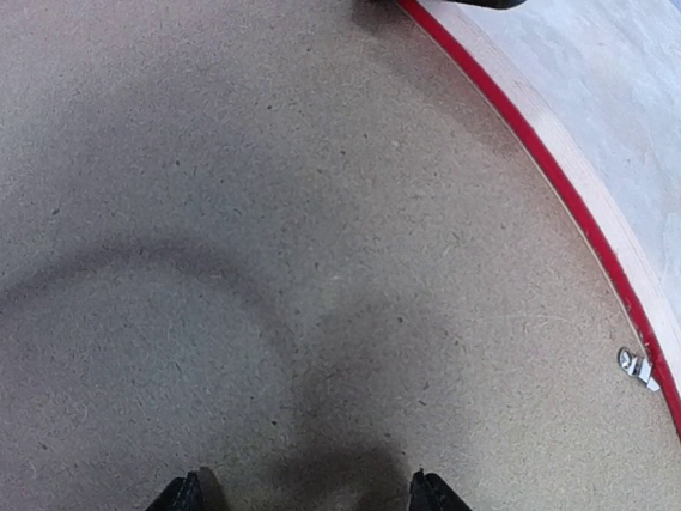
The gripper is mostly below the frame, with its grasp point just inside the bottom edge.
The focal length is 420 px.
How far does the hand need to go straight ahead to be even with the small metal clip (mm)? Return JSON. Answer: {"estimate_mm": 25}
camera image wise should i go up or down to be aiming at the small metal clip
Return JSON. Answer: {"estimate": "up"}
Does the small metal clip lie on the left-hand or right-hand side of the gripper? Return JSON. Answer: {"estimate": "right"}
